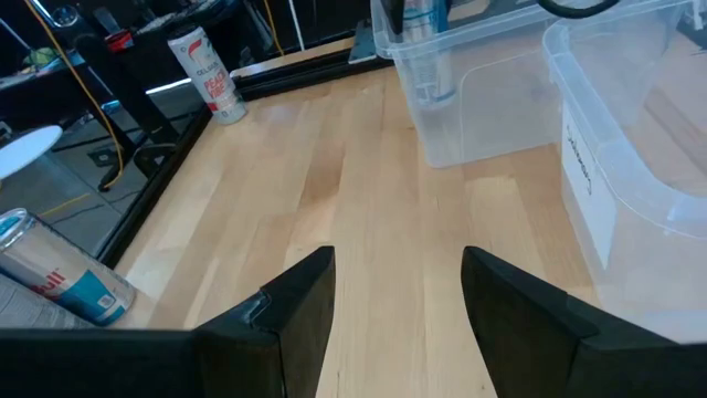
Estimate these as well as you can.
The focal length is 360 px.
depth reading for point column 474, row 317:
3.7 inches.
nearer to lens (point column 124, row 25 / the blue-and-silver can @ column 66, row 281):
The blue-and-silver can @ column 66, row 281.
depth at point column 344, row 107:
21.5 inches.
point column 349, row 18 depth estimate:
33.8 inches.
